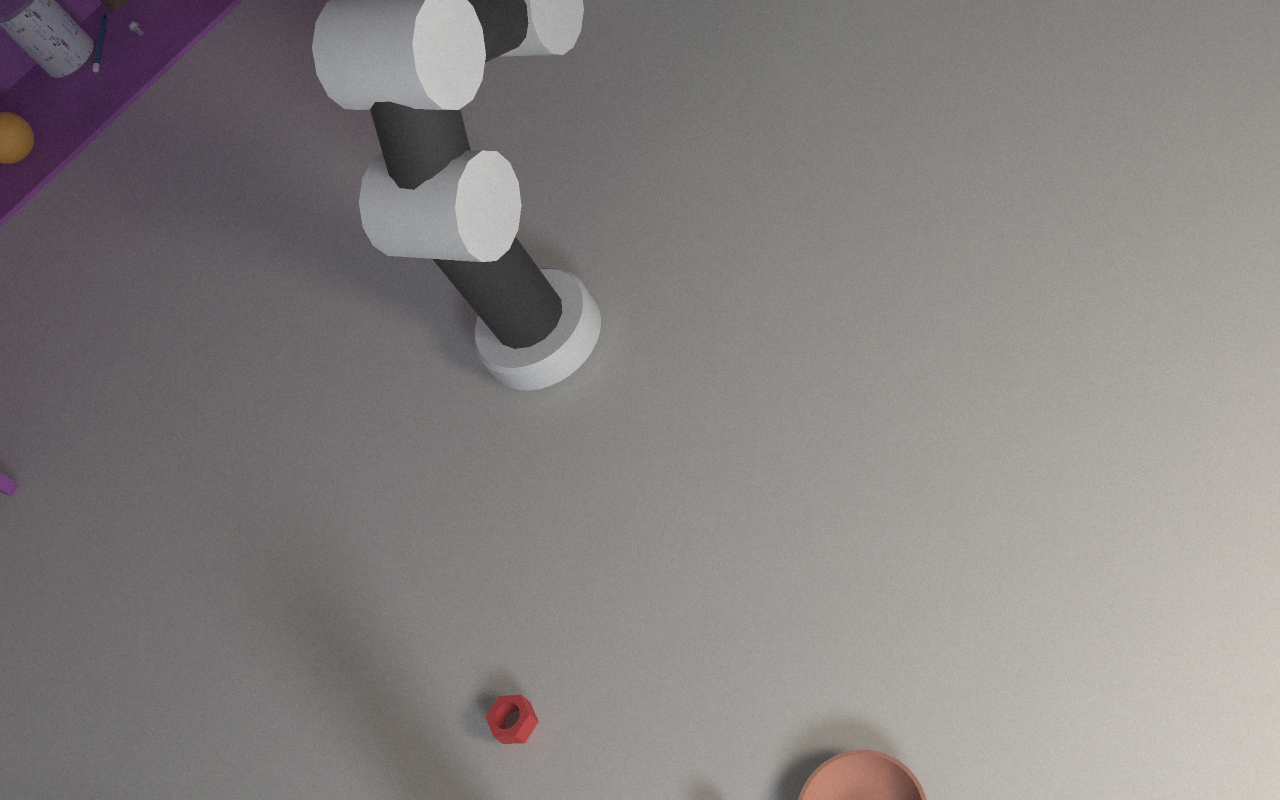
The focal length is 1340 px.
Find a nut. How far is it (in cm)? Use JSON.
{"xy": [502, 714], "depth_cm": 101.8}
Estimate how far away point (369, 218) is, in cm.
105.0
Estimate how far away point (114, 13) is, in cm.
181.9
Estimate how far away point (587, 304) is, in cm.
117.4
